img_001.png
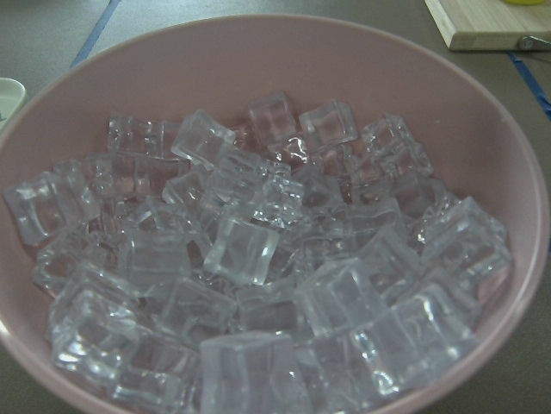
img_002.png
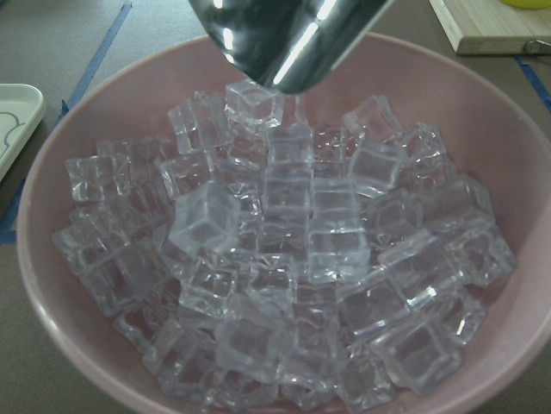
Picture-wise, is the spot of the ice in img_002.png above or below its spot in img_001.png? below
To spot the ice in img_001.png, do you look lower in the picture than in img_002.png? no
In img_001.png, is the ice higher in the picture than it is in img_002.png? yes
